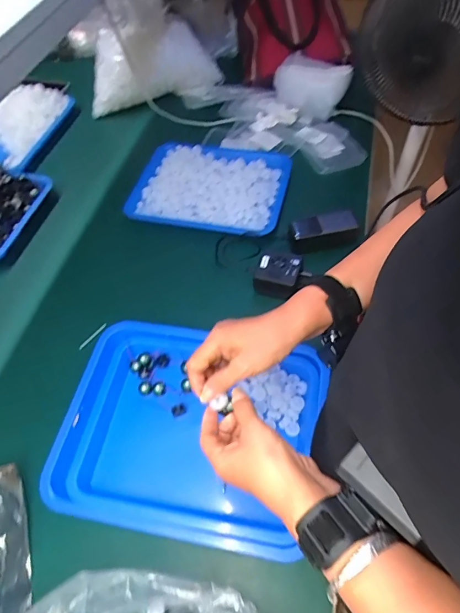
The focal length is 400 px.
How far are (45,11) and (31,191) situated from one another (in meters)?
0.423

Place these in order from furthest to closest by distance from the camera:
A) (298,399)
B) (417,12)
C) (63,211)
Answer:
(63,211)
(417,12)
(298,399)

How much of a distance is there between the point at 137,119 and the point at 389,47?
604 mm

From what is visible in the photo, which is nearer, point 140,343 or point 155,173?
point 140,343

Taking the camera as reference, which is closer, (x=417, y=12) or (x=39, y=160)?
(x=417, y=12)

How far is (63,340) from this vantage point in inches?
29.26

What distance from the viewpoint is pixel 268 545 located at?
1.658 feet

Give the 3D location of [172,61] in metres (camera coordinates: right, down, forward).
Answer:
(-0.151, -0.647, 1.059)

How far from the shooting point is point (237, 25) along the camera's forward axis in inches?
45.75

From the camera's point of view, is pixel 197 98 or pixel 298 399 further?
pixel 197 98

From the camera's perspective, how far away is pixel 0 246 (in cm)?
79.4

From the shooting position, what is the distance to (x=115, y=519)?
523 millimetres

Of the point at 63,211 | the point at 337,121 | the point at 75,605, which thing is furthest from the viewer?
the point at 337,121

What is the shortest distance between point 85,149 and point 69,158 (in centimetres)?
4.7

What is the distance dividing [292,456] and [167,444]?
0.331 m

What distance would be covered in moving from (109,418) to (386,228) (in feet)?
1.572

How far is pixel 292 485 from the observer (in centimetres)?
31.2

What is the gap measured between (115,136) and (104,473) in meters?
0.806

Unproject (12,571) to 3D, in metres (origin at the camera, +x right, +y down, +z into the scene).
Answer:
(-0.281, 0.344, 0.521)

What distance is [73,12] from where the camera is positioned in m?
0.546

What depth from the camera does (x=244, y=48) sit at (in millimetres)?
1163

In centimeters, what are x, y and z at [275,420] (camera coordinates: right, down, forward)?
(6.8, 17.0, 59.9)

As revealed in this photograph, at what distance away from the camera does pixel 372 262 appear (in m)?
0.415
